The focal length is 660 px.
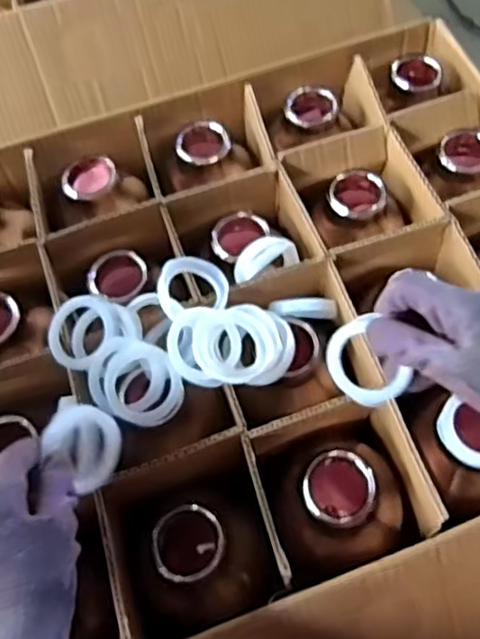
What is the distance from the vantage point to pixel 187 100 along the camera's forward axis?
2.204 ft

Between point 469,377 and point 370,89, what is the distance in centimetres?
37.8

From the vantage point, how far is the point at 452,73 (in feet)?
2.24

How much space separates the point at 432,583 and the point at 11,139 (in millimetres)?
666

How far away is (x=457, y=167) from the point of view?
610 mm

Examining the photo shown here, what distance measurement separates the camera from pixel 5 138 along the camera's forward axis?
2.610 feet

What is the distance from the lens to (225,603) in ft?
1.66

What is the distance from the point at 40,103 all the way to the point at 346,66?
37.2 cm

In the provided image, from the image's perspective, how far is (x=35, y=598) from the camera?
0.36m

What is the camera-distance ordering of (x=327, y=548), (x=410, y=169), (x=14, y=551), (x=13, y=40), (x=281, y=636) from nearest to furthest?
(x=14, y=551) → (x=281, y=636) → (x=327, y=548) → (x=410, y=169) → (x=13, y=40)

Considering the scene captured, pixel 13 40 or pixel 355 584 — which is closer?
pixel 355 584

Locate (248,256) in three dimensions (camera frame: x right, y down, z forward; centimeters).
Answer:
(0.7, -5.6, 57.4)

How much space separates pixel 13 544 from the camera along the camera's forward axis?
37.5 centimetres

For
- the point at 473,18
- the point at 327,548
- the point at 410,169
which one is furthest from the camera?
the point at 473,18

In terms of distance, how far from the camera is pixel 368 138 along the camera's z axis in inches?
24.83

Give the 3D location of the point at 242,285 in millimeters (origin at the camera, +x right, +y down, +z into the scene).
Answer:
(2, -29, 558)

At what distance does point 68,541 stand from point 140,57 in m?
0.60

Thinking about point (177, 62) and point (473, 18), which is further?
point (473, 18)

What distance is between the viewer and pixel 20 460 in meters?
0.42

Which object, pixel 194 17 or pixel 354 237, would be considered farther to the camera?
pixel 194 17

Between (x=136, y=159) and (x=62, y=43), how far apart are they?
0.21 metres

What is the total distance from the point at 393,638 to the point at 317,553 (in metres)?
0.08

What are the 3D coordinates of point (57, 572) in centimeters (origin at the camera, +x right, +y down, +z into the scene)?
(-10.1, 14.0, 38.1)
